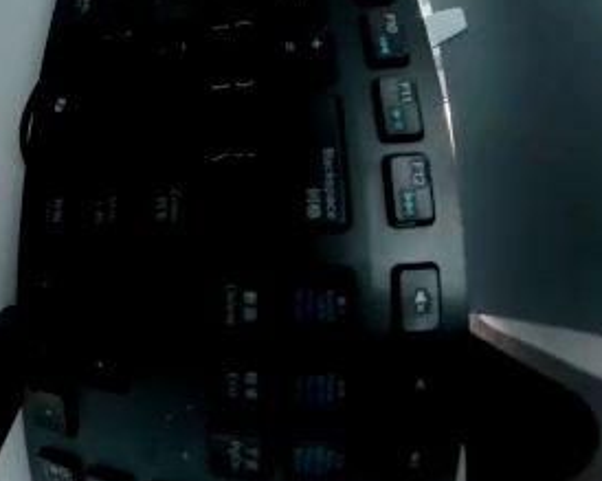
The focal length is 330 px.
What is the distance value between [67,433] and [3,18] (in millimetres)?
152

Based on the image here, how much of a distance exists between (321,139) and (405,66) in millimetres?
36

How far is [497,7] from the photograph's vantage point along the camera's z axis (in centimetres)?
30.5

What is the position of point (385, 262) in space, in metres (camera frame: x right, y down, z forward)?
(0.023, 0.006, 0.092)

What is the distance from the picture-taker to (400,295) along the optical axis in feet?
0.300

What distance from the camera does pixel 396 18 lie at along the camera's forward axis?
91 mm

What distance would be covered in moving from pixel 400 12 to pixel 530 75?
0.298 m

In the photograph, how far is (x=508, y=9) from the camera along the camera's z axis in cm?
29.7

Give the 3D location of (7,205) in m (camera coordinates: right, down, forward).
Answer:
(-0.093, -0.007, 0.082)

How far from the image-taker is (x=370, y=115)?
93mm

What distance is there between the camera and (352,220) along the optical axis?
92 millimetres

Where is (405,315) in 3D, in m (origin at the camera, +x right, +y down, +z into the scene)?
(0.028, 0.020, 0.091)

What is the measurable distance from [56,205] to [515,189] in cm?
36.1

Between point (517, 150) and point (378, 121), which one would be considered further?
point (517, 150)

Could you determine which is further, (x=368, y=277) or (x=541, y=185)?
(x=541, y=185)

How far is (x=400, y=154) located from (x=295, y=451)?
0.088m

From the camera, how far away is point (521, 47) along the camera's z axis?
29.2 cm

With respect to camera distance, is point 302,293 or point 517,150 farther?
point 517,150

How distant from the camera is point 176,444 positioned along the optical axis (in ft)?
0.310

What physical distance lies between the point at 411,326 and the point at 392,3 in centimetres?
9.9

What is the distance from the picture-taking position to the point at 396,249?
0.301ft
